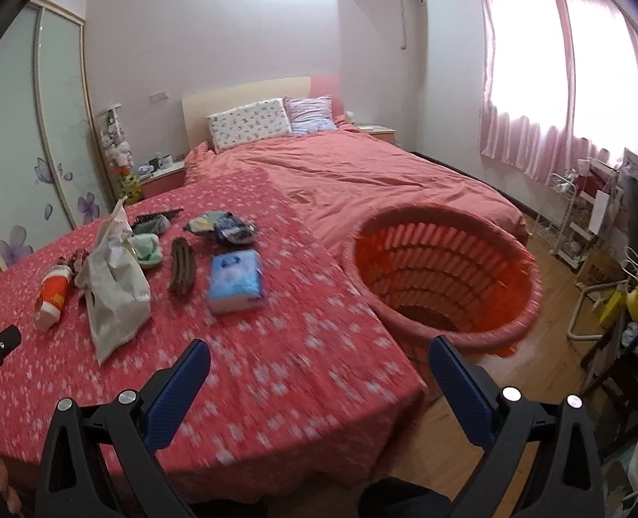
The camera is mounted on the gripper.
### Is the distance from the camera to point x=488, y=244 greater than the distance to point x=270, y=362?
yep

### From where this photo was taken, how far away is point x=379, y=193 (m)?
1.05 meters

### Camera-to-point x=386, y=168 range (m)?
1.30 meters

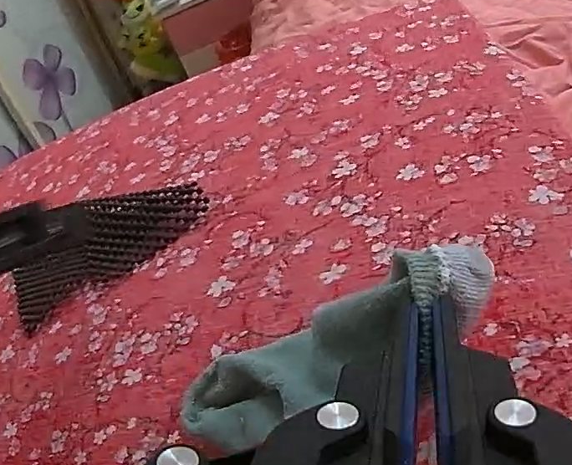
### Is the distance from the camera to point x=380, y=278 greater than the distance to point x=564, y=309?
yep

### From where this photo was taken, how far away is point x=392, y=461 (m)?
0.07 meters

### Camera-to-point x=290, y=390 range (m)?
0.15 meters

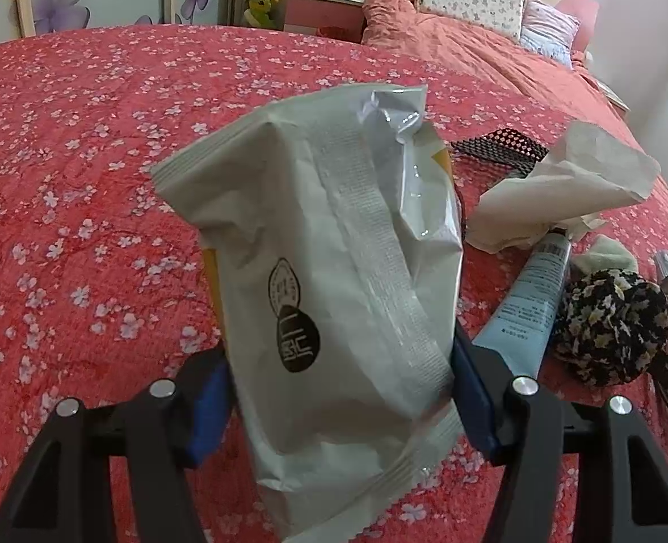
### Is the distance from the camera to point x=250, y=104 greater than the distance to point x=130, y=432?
yep

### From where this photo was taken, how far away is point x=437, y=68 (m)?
0.34 meters

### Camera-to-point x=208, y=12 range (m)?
1.40 meters

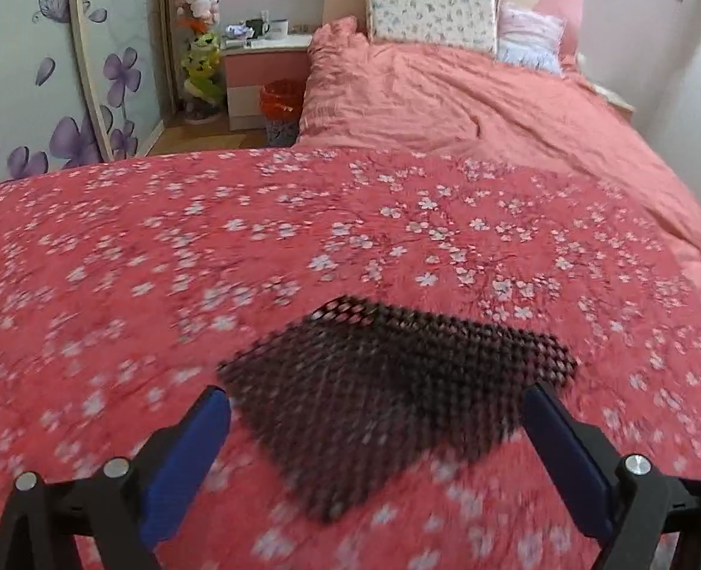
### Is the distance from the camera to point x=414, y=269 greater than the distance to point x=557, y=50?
nope

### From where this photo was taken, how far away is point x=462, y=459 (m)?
0.13 meters

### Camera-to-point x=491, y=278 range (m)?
0.19 meters

